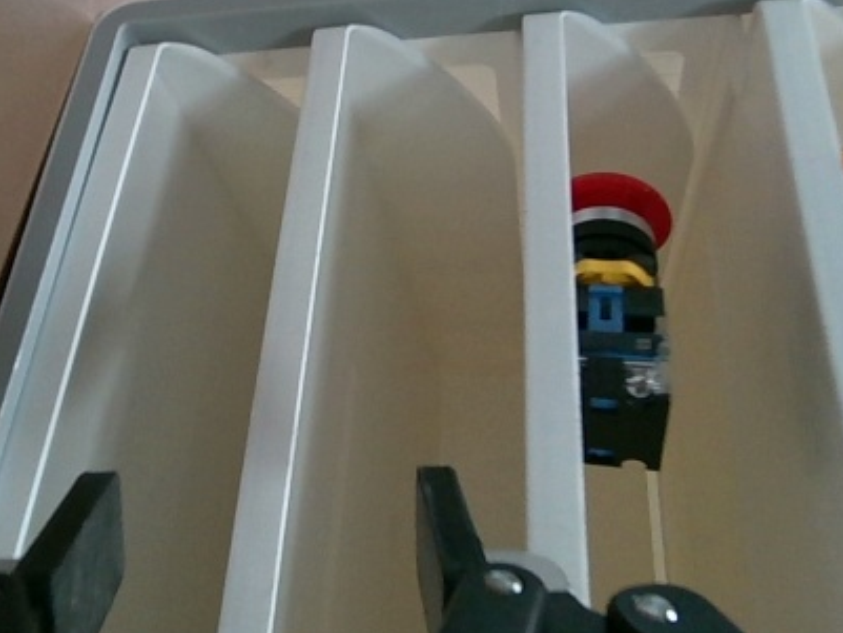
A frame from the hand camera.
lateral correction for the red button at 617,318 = right
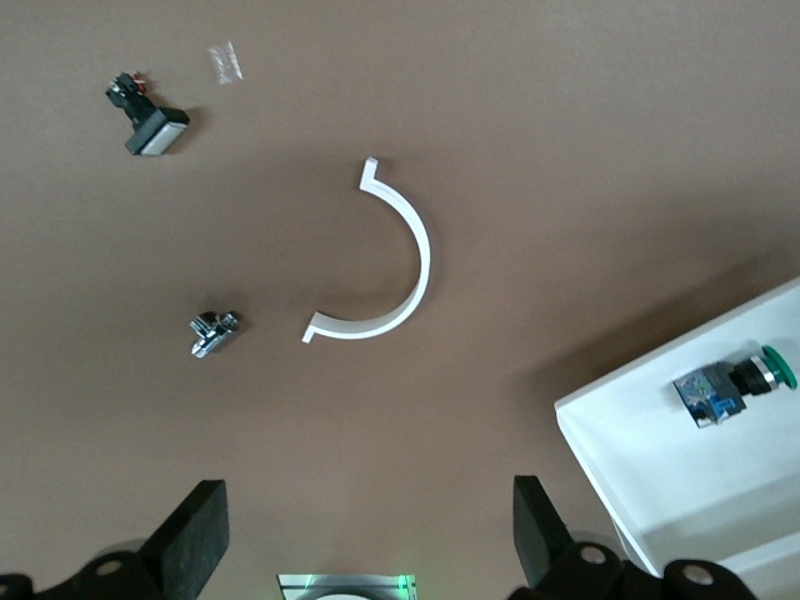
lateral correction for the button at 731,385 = right
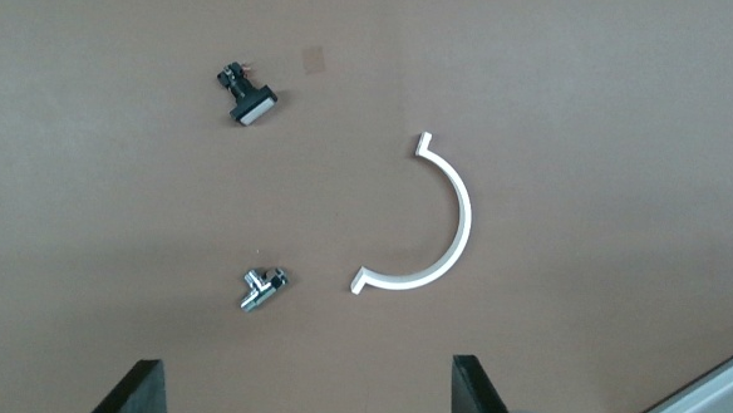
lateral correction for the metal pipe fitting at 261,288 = left
